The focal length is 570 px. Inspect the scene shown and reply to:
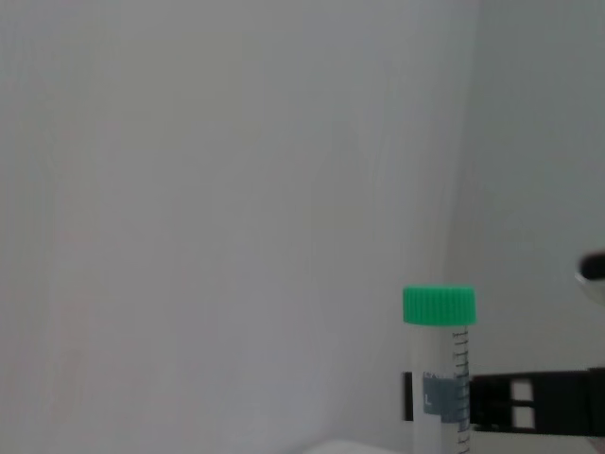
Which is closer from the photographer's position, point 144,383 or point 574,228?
point 144,383

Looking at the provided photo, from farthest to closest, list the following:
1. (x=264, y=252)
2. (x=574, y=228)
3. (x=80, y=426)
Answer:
(x=574, y=228) → (x=264, y=252) → (x=80, y=426)

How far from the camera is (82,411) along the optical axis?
0.501 meters

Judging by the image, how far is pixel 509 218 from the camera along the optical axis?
39.97 inches

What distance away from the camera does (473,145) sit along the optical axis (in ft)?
3.470

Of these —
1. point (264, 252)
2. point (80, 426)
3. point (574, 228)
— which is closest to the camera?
point (80, 426)

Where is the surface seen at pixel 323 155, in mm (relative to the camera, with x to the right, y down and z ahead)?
(37, -100, 777)

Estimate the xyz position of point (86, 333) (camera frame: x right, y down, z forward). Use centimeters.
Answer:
(-18.1, 9.0, 50.0)

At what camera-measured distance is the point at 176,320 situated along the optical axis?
1.906 feet

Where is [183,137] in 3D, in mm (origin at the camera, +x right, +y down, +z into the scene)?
(-112, -92, 575)

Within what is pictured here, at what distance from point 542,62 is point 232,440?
31.60 inches

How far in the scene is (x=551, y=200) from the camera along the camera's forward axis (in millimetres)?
983

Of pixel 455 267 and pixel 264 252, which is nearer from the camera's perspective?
pixel 264 252

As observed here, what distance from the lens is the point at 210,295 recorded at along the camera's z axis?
619 millimetres

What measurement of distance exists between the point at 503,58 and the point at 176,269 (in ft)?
2.481

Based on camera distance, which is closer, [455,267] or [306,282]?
[306,282]

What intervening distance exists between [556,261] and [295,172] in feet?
1.693

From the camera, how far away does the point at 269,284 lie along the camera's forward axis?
701 mm

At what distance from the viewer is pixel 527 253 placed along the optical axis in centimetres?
99.7

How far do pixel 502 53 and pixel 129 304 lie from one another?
0.822m

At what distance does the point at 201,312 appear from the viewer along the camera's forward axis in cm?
61.0

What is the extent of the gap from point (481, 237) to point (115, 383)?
722mm

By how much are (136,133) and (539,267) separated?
0.738m
